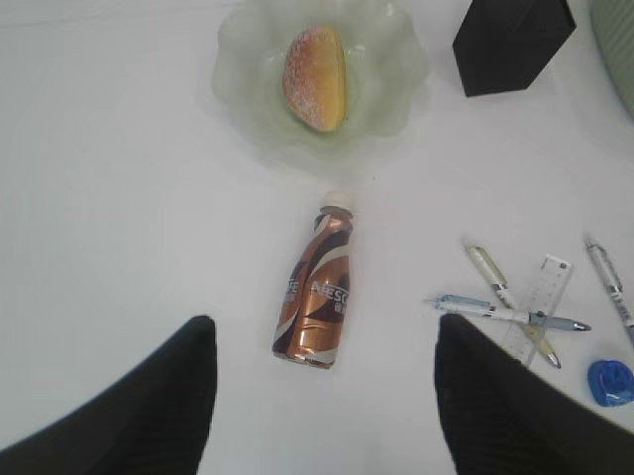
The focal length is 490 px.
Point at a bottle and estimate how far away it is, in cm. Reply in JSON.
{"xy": [315, 301], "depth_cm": 42.1}
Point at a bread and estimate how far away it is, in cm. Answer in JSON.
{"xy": [313, 79], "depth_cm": 48.3}
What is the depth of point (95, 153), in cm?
52.2
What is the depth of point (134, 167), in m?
0.52
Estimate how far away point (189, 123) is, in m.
0.53
